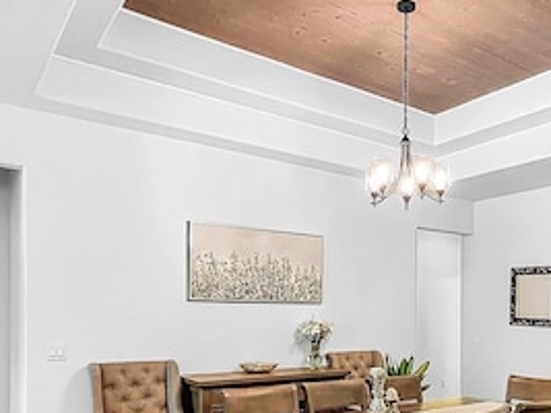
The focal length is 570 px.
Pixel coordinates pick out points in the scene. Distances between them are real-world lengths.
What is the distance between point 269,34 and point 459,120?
2045 mm

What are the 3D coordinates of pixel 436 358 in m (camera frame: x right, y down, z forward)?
(2.03, 1.90, 6.82)

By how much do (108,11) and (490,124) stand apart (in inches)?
120

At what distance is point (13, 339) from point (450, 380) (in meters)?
4.65

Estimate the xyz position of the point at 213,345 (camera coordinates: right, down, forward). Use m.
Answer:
(-0.49, 1.18, 4.90)

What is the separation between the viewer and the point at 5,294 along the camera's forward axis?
5.23 metres

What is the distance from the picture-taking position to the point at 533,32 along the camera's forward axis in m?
3.79

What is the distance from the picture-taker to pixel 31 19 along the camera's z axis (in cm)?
330

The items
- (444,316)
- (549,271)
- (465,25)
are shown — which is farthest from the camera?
(444,316)

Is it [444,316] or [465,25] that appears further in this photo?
[444,316]

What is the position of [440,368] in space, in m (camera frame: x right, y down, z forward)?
(2.06, 2.02, 6.73)

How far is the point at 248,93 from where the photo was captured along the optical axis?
4.77m

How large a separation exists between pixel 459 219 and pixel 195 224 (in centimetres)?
310

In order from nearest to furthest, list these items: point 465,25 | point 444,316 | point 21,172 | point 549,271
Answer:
1. point 465,25
2. point 21,172
3. point 549,271
4. point 444,316

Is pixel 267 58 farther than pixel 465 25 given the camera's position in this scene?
Yes

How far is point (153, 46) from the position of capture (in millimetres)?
4396

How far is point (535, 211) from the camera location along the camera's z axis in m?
5.79

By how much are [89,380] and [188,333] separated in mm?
798

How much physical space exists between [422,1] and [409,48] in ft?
2.12

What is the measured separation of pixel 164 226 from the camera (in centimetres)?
489

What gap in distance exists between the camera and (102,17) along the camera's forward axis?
372cm

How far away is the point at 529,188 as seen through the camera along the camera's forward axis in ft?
19.1

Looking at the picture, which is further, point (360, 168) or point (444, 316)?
point (444, 316)
